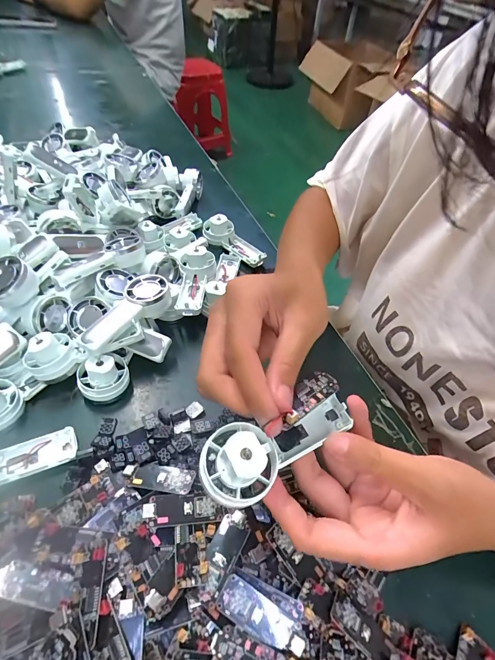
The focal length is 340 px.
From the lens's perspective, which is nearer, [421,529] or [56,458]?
[421,529]

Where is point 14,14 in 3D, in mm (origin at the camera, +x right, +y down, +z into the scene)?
(-722, -977, 1044)

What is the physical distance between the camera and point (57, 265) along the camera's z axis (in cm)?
31.5

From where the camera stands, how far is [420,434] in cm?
33.7

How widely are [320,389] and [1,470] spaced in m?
0.228

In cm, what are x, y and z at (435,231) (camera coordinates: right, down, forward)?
(14.5, -7.6, 26.0)

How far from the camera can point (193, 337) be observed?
349 millimetres

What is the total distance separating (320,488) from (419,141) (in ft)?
0.848

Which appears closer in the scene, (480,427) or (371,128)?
(480,427)

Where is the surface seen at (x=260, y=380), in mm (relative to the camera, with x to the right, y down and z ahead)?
(7, 26, 172)

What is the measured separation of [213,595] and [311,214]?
0.341m

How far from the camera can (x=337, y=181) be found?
13.89 inches

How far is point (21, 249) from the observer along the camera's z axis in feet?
1.034

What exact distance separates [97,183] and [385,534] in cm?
45.0

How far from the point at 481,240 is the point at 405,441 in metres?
0.169

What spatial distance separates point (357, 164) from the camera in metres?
0.331

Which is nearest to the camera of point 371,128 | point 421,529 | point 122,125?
point 421,529

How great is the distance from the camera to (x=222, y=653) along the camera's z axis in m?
0.182

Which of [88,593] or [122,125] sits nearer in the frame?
[88,593]

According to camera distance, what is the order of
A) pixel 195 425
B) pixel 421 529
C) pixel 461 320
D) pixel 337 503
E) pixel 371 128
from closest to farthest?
1. pixel 421 529
2. pixel 337 503
3. pixel 461 320
4. pixel 195 425
5. pixel 371 128

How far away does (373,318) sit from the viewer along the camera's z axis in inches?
12.87

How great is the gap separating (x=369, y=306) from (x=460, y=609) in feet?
0.782

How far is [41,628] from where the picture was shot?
0.183 m
